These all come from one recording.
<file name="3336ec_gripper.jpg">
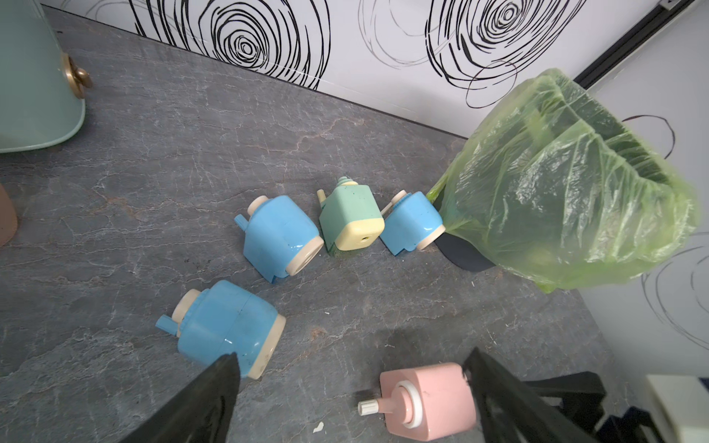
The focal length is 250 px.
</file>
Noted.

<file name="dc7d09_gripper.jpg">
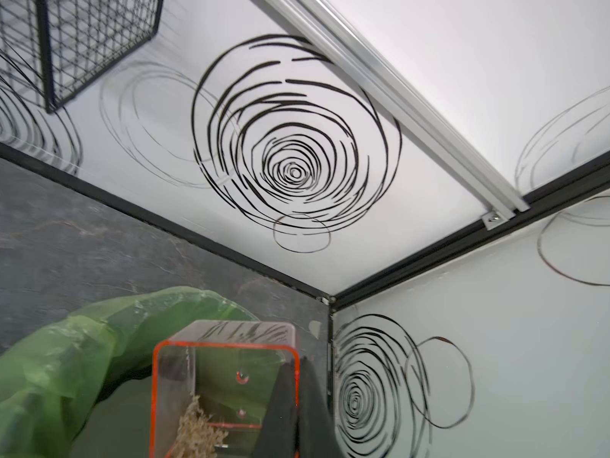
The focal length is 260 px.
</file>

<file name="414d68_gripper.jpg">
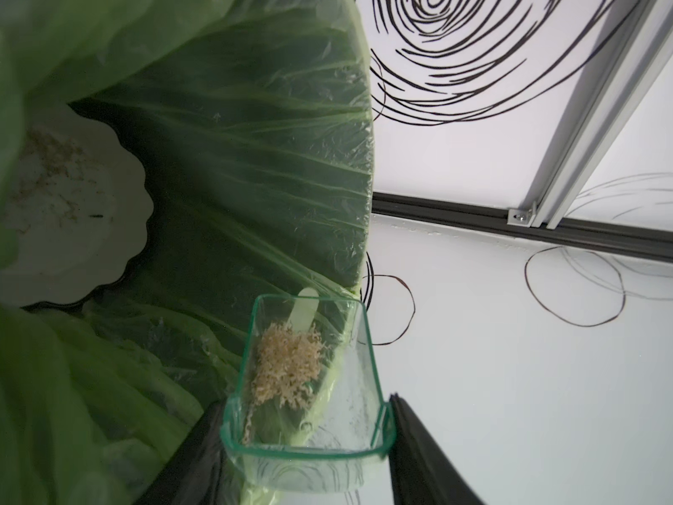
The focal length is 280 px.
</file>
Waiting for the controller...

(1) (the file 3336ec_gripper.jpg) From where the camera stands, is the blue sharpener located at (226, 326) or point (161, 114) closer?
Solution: the blue sharpener located at (226, 326)
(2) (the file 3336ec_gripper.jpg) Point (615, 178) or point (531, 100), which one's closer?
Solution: point (615, 178)
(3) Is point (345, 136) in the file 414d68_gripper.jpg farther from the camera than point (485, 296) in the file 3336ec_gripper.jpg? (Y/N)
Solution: N
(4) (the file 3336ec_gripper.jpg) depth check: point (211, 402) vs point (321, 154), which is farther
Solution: point (321, 154)
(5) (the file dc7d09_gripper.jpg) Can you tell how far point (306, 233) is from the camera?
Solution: 52.2 centimetres
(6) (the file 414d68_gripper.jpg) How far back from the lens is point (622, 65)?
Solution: 28.2 centimetres
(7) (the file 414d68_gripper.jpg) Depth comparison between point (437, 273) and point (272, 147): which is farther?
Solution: point (437, 273)
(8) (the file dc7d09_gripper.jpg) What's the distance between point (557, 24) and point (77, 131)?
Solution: 62.4 centimetres
